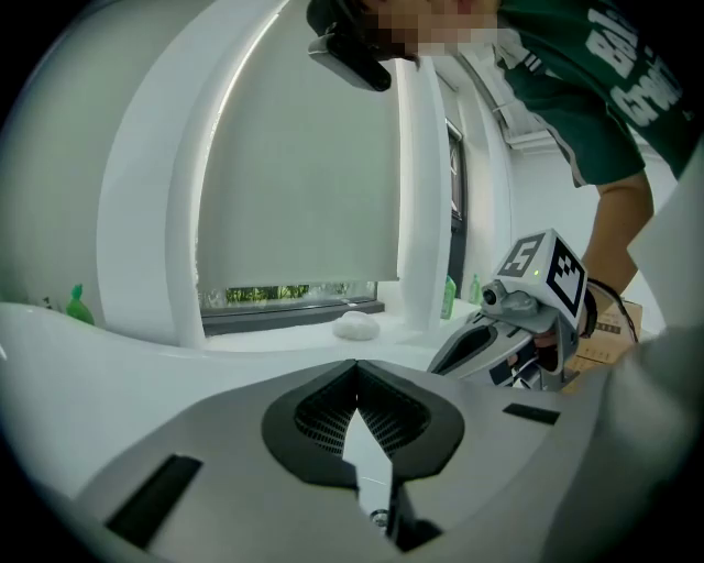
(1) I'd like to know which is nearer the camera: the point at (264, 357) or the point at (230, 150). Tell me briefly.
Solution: The point at (264, 357), it seems.
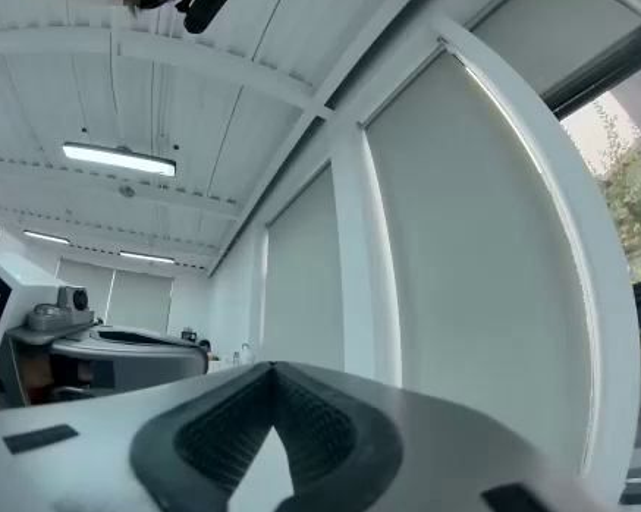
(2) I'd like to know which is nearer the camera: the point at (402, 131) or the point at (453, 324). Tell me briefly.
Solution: The point at (453, 324), it seems.
